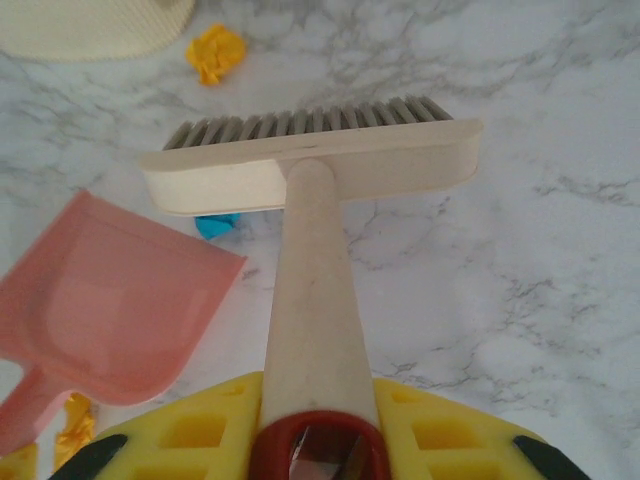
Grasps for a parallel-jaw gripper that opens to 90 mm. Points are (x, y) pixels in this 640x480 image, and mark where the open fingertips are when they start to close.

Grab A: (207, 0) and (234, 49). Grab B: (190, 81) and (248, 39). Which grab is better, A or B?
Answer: B

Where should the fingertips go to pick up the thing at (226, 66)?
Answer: [[181, 77], [255, 39]]

